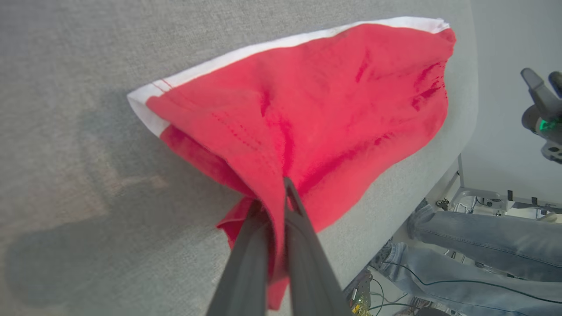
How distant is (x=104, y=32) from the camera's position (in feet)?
0.402

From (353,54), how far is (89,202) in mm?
229

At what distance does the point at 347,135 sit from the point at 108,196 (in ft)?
0.615

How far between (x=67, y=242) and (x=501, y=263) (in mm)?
1144

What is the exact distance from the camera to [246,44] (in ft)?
0.558

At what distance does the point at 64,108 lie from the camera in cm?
11.4

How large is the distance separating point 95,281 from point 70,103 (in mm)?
107

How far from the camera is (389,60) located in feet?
0.716

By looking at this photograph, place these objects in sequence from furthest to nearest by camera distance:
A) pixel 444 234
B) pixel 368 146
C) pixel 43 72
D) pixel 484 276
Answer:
pixel 444 234
pixel 484 276
pixel 368 146
pixel 43 72

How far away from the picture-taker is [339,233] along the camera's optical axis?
258mm

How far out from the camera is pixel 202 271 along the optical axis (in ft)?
0.538

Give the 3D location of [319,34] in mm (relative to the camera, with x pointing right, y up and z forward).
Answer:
(37, 112, 204)

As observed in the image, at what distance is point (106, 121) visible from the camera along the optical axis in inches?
4.92

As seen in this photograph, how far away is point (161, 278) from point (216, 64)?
6.12 inches

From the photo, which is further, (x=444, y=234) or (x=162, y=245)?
(x=444, y=234)

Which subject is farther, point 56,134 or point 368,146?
point 368,146

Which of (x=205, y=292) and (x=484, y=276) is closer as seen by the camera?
(x=205, y=292)

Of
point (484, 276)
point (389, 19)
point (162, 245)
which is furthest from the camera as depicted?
point (484, 276)

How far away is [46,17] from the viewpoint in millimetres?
108

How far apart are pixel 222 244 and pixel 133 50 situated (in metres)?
0.148

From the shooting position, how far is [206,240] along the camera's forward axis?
0.163 metres

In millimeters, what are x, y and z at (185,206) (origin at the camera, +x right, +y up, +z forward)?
(-67, -38, 152)

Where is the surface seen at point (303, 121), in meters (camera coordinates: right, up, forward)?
(0.018, 0.025, 0.170)
